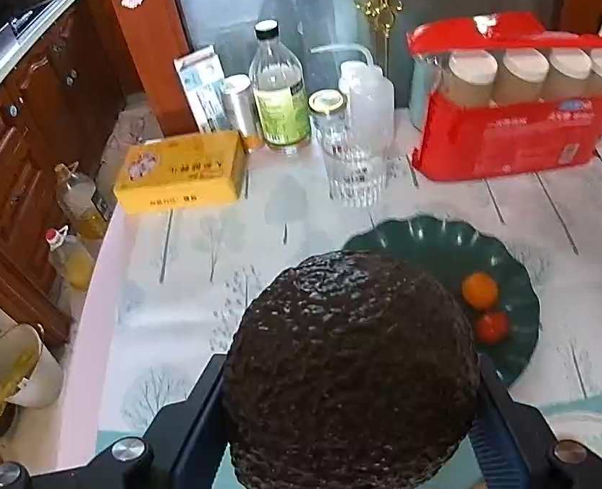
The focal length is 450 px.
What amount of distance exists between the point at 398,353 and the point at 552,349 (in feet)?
1.419

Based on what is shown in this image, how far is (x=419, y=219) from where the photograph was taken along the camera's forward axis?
518mm

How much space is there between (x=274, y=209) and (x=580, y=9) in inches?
23.20

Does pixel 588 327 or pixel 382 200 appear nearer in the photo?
pixel 588 327

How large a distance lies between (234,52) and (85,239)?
1251mm

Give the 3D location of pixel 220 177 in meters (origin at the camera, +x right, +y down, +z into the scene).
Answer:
(-0.108, -0.089, 0.582)

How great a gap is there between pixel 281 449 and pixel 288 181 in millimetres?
559

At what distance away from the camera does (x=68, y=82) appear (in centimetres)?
160.6

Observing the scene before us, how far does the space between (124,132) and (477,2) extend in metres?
1.850

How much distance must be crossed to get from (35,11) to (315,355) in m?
2.124

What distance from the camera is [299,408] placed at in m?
0.078

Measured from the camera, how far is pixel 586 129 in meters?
0.498

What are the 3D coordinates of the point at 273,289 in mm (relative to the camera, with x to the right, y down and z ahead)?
(-6, 10, 96)

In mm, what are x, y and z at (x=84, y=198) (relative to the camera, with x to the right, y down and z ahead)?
(-816, -172, 1527)

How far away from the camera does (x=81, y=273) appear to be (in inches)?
57.39

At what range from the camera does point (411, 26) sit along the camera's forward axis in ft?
2.029

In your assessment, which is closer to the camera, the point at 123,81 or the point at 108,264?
the point at 108,264

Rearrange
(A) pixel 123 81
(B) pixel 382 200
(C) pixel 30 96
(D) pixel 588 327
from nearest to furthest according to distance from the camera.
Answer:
(D) pixel 588 327
(B) pixel 382 200
(C) pixel 30 96
(A) pixel 123 81

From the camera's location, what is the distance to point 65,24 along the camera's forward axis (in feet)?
5.092

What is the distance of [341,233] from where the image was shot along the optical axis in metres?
0.556

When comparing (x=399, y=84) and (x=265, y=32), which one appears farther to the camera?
(x=399, y=84)

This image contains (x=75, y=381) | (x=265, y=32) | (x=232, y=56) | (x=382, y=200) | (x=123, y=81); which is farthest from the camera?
(x=123, y=81)

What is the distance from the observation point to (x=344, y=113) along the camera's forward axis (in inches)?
24.16
